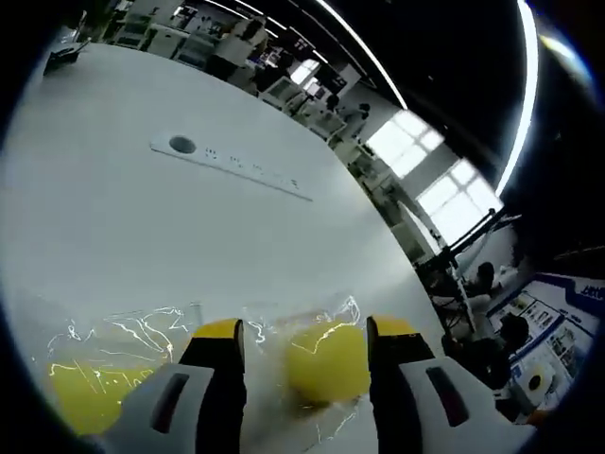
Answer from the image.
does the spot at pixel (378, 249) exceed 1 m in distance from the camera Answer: No
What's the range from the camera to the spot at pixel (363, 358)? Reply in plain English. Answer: I'd say 0.150 m.
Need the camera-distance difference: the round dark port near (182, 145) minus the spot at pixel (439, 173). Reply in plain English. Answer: Looks like -3.770 m.
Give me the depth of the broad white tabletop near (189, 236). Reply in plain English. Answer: That's 0.160 m.
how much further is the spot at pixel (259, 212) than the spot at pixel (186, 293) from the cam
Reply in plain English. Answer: It's 0.127 m deeper.
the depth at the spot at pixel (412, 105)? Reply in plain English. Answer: Around 4.340 m.
